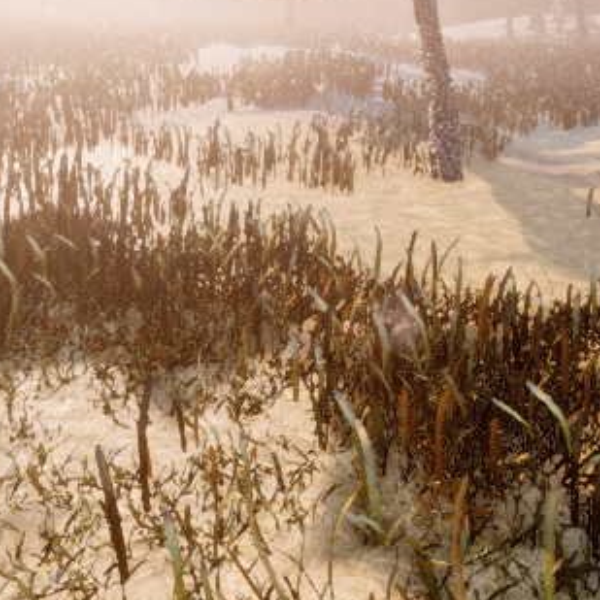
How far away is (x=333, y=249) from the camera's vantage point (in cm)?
1000

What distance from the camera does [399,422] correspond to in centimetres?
652

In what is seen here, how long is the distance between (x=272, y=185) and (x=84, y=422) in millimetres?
8088

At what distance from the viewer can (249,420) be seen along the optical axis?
6.73m

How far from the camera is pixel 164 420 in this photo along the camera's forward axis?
7236mm

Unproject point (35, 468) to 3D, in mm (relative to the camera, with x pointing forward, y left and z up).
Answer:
(6224, 2409, -1459)

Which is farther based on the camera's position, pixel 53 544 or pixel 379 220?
pixel 379 220

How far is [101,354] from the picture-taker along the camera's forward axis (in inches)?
308

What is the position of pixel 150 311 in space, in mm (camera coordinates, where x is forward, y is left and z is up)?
(8362, 1936, -74)

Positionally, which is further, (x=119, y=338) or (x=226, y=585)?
(x=119, y=338)

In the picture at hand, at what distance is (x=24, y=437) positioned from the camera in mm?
6760

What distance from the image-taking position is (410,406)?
688 centimetres

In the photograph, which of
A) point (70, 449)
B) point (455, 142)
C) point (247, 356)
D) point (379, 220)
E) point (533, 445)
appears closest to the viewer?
point (533, 445)

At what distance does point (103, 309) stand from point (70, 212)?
2.39m

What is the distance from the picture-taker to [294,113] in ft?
68.0

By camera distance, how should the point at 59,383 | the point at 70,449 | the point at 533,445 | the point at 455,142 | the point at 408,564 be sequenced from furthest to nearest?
the point at 455,142 → the point at 59,383 → the point at 70,449 → the point at 533,445 → the point at 408,564

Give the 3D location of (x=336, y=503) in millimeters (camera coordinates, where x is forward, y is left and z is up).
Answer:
(6025, -342, -1732)

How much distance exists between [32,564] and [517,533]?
153 inches

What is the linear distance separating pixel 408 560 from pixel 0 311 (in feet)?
18.3

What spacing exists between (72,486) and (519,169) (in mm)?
13849

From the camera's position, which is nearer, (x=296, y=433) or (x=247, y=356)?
(x=296, y=433)

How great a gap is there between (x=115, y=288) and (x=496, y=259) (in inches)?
250

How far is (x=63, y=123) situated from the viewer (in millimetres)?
17787
